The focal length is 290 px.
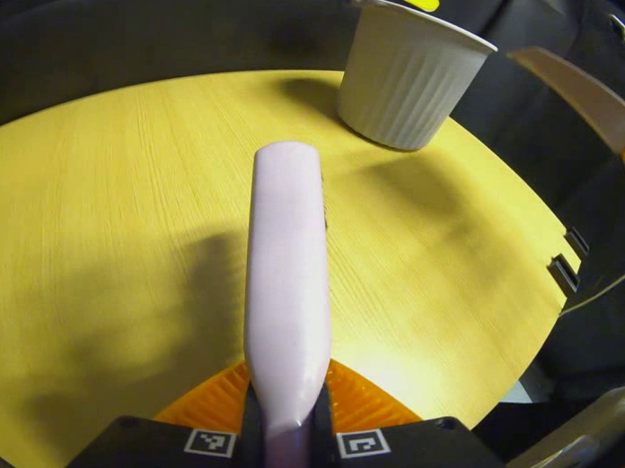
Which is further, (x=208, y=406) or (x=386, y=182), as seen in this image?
(x=386, y=182)

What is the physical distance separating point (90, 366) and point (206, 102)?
425 millimetres

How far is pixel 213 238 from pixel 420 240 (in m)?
0.230

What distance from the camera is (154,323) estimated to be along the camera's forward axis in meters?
0.194

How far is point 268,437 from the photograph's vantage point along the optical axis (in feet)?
0.290

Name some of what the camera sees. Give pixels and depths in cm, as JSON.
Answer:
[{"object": "broom", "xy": [286, 260], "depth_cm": 12.6}]

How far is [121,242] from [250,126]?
0.249 metres

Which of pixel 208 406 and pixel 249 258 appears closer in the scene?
pixel 208 406

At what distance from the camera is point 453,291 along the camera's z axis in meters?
0.290

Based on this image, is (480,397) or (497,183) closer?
(480,397)

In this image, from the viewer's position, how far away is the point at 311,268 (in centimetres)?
12.6

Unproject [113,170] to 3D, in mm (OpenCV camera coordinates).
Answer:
(-228, -84, 267)

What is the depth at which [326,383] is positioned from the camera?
11.3 centimetres

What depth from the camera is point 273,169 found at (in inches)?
5.84

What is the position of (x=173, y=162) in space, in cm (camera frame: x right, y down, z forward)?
(-15.9, -9.5, 29.6)

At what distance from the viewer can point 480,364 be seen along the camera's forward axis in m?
0.244

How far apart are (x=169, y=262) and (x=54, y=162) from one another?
0.245 metres

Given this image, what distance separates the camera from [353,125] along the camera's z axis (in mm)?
418
